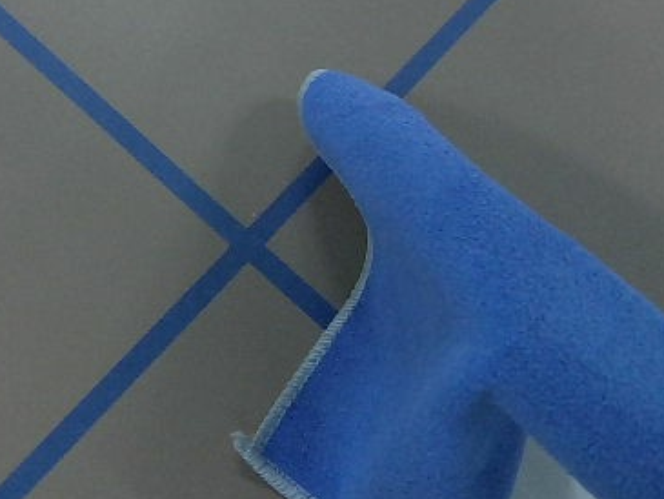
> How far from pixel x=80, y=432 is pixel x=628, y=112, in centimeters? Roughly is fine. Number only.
28
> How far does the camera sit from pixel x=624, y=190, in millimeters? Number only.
391
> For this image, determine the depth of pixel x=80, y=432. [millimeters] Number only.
332
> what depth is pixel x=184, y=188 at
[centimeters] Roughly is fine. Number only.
36
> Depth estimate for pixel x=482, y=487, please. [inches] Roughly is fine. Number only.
12
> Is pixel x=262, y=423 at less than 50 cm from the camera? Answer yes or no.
Yes.
